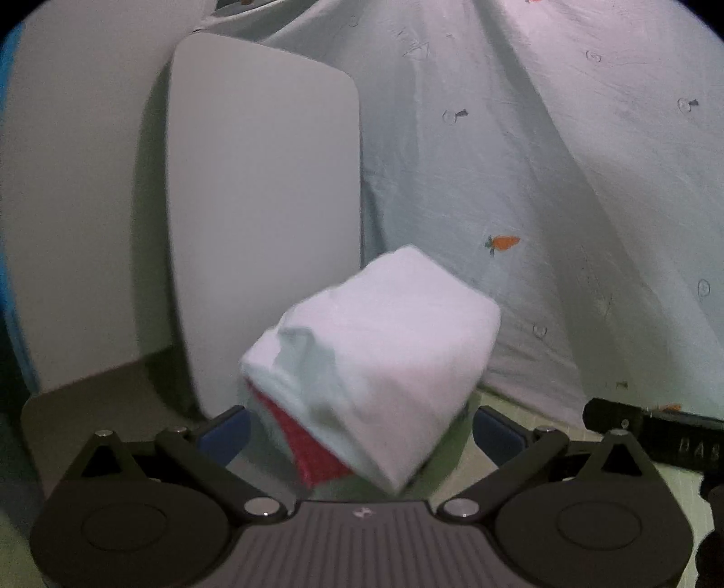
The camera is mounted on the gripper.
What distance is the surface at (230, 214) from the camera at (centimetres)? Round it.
about 45 centimetres
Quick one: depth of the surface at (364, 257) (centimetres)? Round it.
about 72 centimetres
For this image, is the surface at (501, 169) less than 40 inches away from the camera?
yes
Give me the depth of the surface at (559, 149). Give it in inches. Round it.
about 17 inches
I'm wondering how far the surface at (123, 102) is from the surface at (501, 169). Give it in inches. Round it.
about 24 inches
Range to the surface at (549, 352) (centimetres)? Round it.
about 57 centimetres
